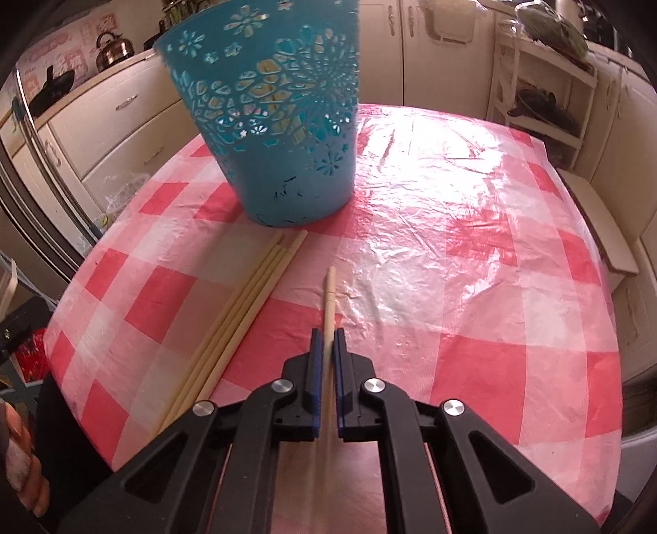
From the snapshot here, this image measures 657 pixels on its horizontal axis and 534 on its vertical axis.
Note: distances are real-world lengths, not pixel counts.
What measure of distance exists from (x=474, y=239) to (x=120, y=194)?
3.716ft

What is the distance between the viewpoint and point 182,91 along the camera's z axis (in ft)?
0.319

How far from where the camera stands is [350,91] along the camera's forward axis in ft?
0.400

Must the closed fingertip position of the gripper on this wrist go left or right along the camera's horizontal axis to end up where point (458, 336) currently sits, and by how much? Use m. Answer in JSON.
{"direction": "right", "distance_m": 0.069}

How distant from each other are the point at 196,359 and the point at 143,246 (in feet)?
0.481

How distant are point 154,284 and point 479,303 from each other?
0.766 feet

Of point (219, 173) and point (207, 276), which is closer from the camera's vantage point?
point (207, 276)

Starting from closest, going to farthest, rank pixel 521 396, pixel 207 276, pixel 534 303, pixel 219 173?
pixel 521 396
pixel 534 303
pixel 207 276
pixel 219 173

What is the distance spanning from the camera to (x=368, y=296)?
0.144 m

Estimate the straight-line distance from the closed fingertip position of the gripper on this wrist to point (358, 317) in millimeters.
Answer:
21

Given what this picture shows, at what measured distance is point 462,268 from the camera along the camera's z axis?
0.145 m

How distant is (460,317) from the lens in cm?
12.6

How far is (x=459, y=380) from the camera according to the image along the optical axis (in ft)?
0.349

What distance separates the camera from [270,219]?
18.1cm

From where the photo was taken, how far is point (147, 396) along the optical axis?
0.116 m

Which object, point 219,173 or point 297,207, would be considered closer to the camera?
point 297,207

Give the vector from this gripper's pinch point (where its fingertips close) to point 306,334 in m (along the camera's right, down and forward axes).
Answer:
(-0.014, -0.004, 0.006)

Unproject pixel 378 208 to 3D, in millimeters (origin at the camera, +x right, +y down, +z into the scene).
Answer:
(38, -51, 186)

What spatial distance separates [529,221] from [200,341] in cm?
26.3

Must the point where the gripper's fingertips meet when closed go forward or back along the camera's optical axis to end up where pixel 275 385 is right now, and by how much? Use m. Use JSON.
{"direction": "back", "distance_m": 0.053}

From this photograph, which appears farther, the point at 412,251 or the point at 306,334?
the point at 412,251

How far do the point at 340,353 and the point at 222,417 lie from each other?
5.3cm

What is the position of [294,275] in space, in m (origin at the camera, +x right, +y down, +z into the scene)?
(-0.022, 0.000, 0.160)

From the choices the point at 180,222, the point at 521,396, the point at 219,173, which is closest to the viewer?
the point at 521,396

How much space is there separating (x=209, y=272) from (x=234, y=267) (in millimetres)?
21

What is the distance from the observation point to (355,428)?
6.4cm

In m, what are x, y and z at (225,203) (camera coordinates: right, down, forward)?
(-0.097, -0.067, 0.216)
